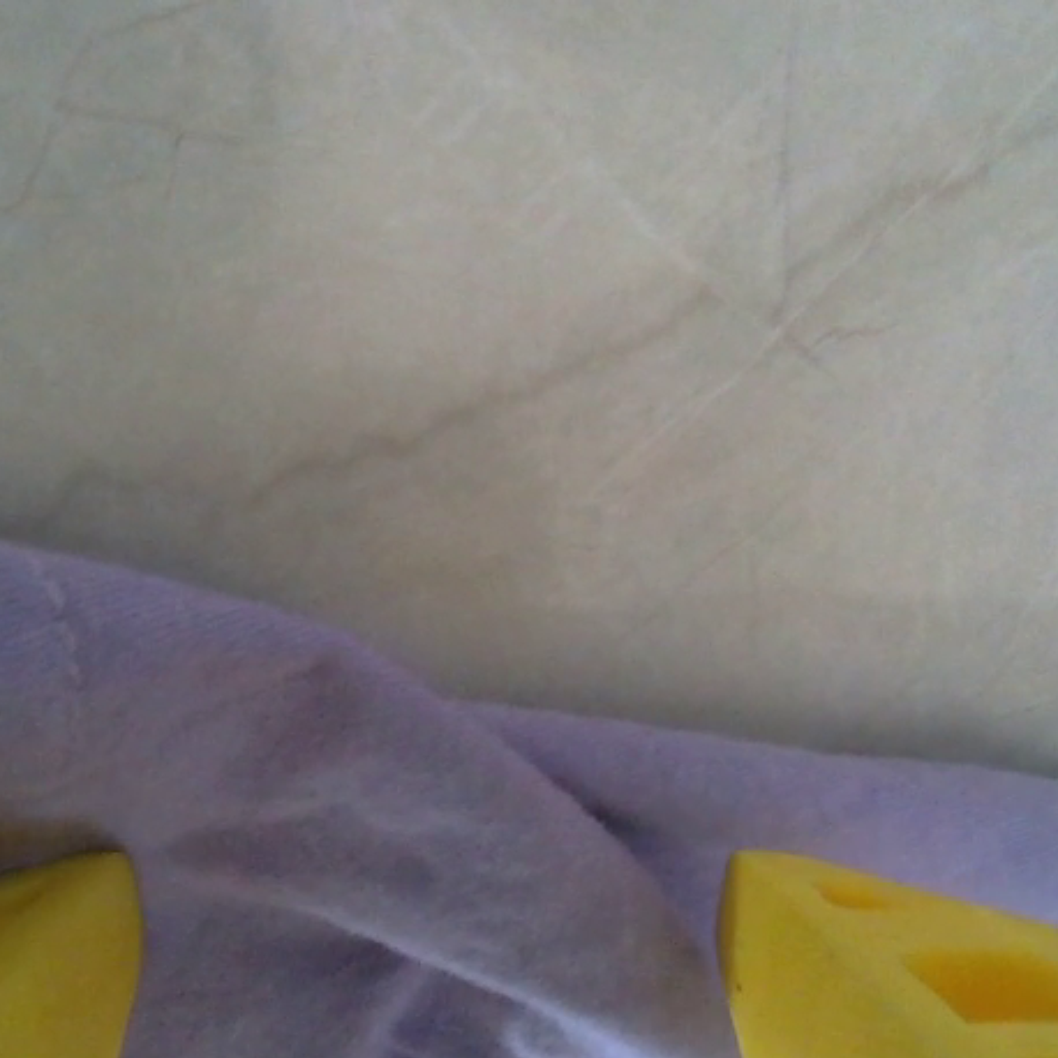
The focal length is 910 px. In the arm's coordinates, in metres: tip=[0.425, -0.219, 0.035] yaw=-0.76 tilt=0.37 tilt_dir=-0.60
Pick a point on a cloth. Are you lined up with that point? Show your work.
Cloth: pixel (421, 899)
Going straight down, the gripper lands at: (428, 900)
Gap right in the picture ~ -0.001 m
Gap up in the picture ~ 0.000 m
Picture right, in the arm's axes = (cos(yaw), sin(yaw)) = (cos(-0.76), sin(-0.76)) = (0.725, -0.689)
Picture up, in the arm's axes = (-sin(yaw), cos(yaw)) = (0.689, 0.725)
Move = gap right * picture right + gap up * picture up = -0.001 * (0.725, -0.689) + 0.000 * (0.689, 0.725) = (-0.001, 0.001) m
New position = tip + move = (0.425, -0.219) + (-0.001, 0.001) = (0.424, -0.218) m
Distance to move = sqrt((-0.001)**2 + 0.001**2) = 0.001 m
Lined up (within 0.02 m)? 0.001 < 0.02, so yes
